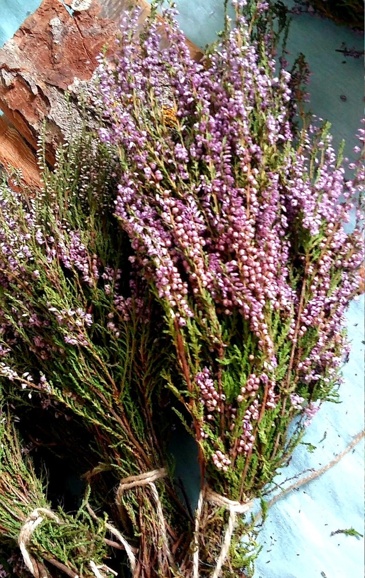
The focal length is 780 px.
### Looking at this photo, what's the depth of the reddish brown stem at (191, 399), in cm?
39.7 centimeters

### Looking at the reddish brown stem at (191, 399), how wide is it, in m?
0.002 meters

